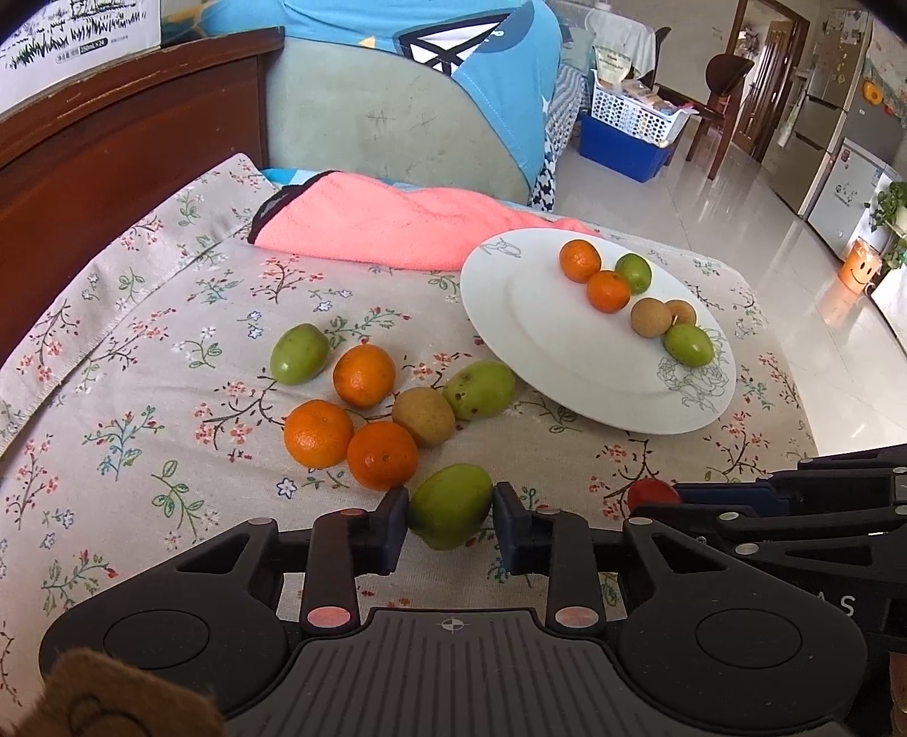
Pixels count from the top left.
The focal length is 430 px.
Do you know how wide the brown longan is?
3.1 cm

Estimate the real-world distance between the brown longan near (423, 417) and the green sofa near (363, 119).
37.3 cm

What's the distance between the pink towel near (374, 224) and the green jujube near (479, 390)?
17.3 cm

